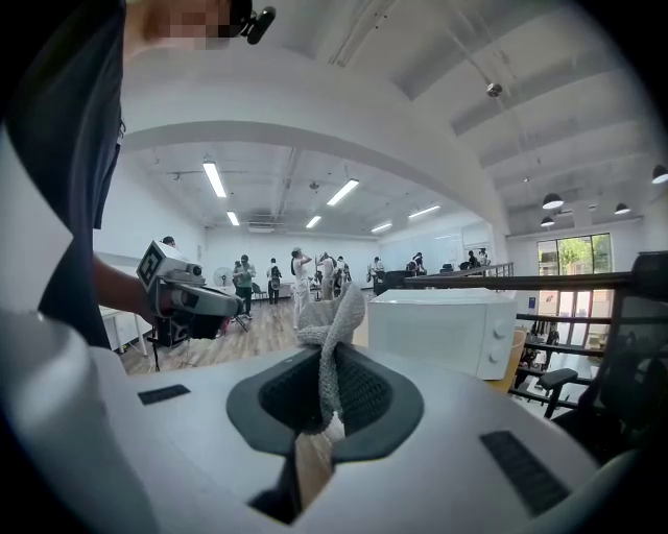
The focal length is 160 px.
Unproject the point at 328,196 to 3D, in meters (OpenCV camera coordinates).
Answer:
(-0.187, -2.196, 4.954)

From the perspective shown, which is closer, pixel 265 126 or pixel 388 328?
pixel 388 328

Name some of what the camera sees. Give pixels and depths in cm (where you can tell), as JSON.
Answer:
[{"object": "microwave", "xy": [444, 328], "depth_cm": 38.2}, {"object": "grey knitted cloth", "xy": [332, 323]}]

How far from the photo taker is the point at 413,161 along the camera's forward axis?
145.9 cm

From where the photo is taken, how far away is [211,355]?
172.7 centimetres

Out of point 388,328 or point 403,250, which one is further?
point 403,250

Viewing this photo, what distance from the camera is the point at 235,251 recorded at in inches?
217.31

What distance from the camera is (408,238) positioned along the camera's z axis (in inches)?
231.57

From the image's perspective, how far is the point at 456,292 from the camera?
0.49 metres

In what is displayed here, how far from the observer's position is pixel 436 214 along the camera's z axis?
5123 millimetres

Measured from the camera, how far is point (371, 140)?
1.23m

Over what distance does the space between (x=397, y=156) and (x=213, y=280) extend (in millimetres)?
6725

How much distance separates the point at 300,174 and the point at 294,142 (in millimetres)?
2950

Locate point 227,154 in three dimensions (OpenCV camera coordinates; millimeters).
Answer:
(-2072, -2102, 2342)

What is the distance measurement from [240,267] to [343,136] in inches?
142.61

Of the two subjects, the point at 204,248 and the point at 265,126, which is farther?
the point at 204,248

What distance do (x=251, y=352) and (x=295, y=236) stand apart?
4.91 meters

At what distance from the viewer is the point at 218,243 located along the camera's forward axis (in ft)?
17.39
